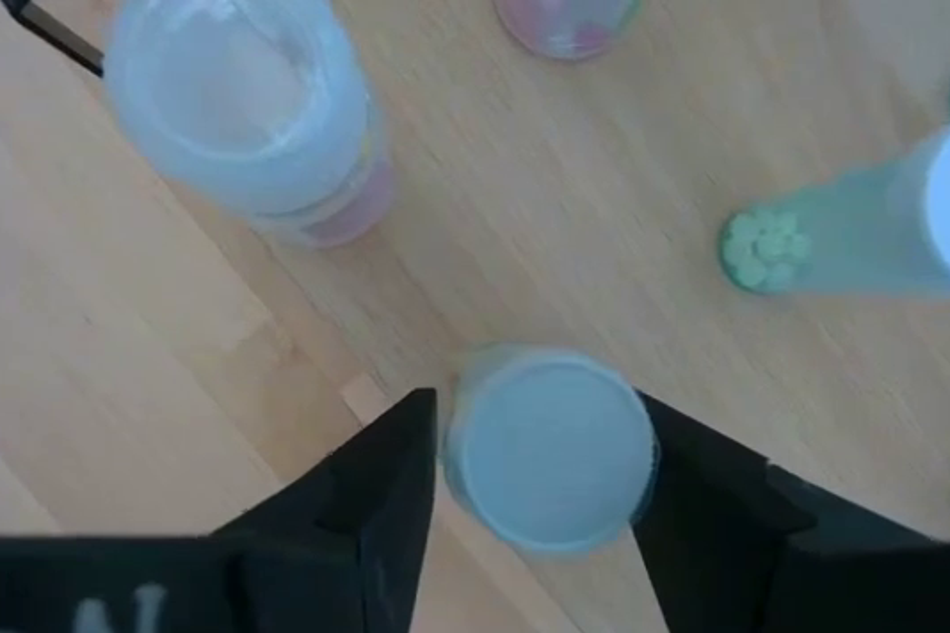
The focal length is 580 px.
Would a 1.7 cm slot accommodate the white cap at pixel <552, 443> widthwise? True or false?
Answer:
false
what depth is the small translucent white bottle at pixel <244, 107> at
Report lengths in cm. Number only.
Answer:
7.4
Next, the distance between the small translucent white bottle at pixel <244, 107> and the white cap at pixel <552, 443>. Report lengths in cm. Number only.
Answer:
5.9
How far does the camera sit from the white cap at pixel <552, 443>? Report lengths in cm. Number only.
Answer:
7.5
